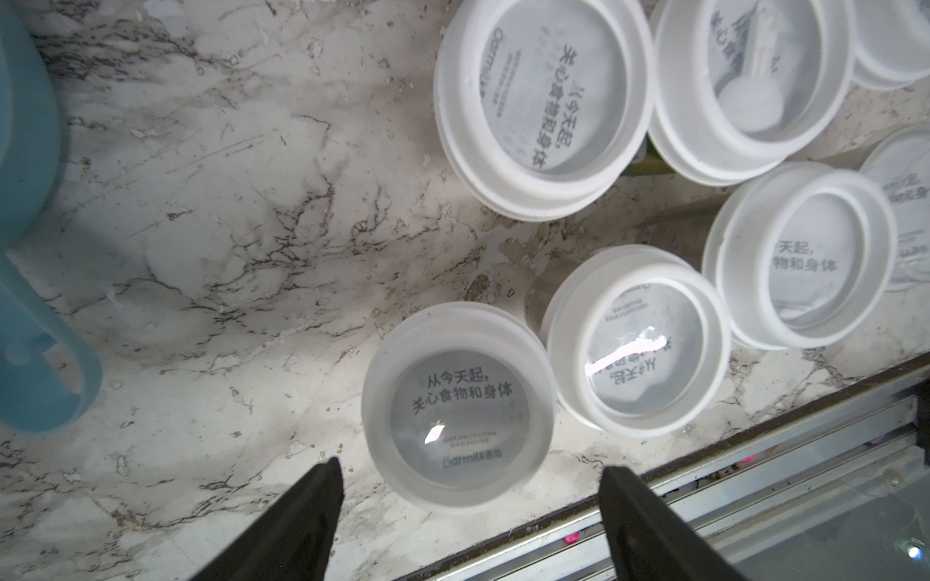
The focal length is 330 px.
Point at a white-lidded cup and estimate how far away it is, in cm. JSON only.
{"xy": [705, 31], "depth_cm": 10.1}
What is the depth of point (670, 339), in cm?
11.5
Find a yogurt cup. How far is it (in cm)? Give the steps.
Location: (544, 79)
Edges: (435, 110), (651, 110)
Size in the image = 651 - 435 = 216 px
Real size ≈ 6.5 cm
Depth = focal length · real size / size in the image = 330 · 6.5 / 216 = 9.9 cm
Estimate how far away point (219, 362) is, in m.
0.17
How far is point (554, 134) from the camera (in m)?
0.10
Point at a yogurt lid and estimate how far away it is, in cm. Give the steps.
Location: (460, 380)
Edges: (362, 408), (553, 408)
Size in the image = 553 - 362 = 191 px
Real size ≈ 5.9 cm
Depth = focal length · real size / size in the image = 330 · 5.9 / 191 = 10.2 cm
